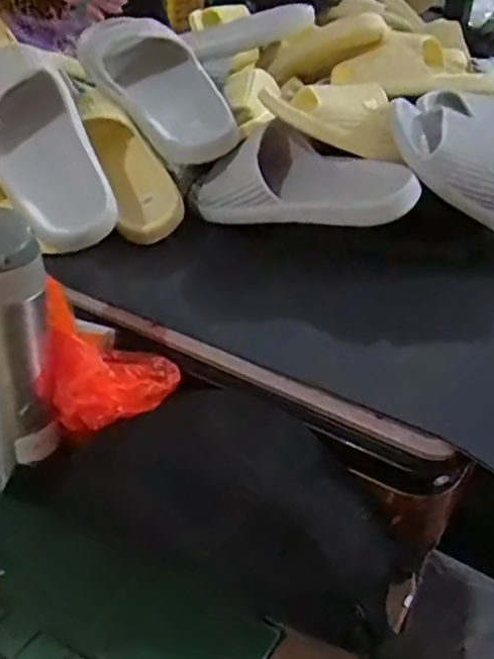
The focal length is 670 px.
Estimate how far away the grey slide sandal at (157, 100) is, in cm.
77.1
